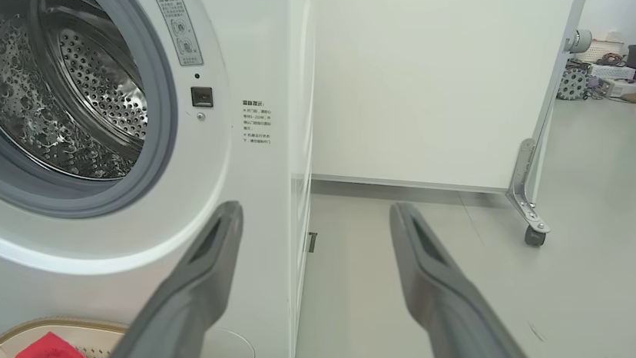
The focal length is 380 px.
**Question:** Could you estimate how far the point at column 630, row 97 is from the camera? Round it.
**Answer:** That's 221 centimetres.

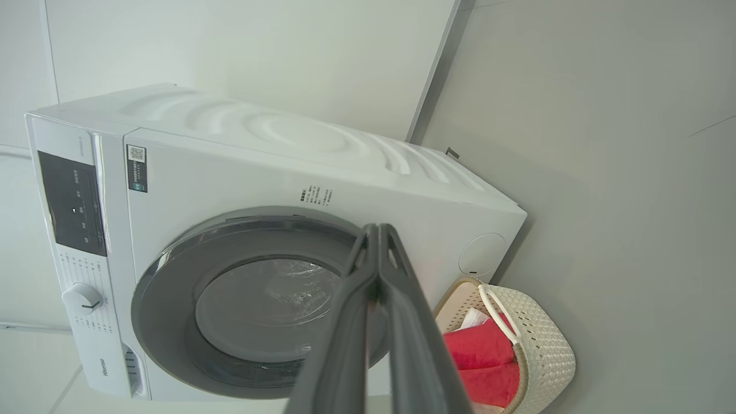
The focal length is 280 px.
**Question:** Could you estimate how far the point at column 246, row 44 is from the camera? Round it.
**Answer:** That's 76 centimetres.

